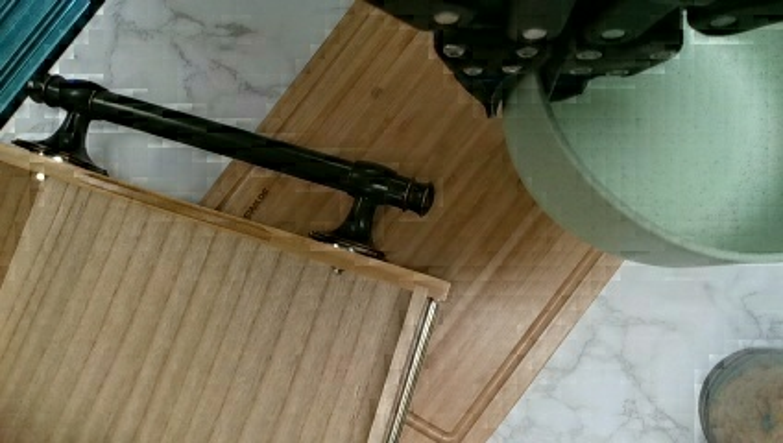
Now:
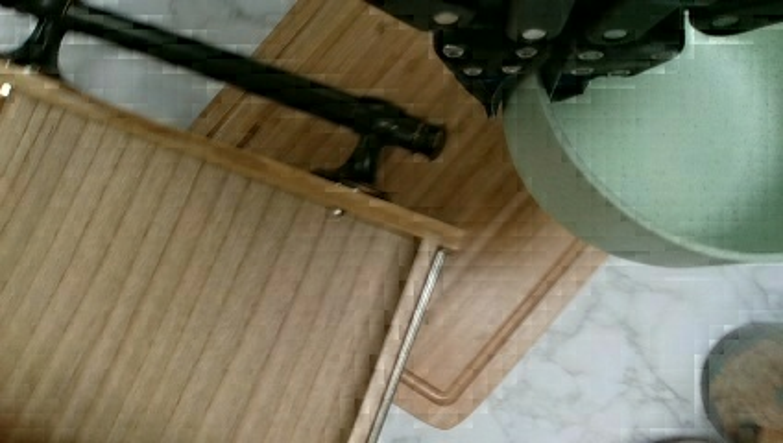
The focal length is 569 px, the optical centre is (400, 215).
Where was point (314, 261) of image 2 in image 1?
[322, 314]
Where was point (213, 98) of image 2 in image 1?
[223, 170]
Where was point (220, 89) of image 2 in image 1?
[228, 162]
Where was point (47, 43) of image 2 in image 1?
[76, 130]
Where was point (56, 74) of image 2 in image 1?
[84, 160]
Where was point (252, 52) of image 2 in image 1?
[255, 127]
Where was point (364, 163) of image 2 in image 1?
[360, 224]
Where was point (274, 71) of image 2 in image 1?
[274, 144]
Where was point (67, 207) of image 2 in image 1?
[96, 278]
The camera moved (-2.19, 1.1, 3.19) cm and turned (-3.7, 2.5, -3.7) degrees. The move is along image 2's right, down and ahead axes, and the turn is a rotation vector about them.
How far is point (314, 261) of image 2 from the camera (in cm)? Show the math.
In image 1: (322, 314)
Lens distortion: small
With the camera's turn undone = (322, 314) rotated by (3.7, -2.5, 3.7) degrees = (292, 271)
Shift in x = 292 - 314 = -22 px
Pixels from centre = 292 - 400 = -108 px
Depth = (focal length · move right - pixels from centre · move ahead) / shift = (569 · (-2.19) - (-108) · 3.19) / (-22) = (-1246.11 - (-344.52)) / (-22) = -901.59 / (-22) = 41.0 cm
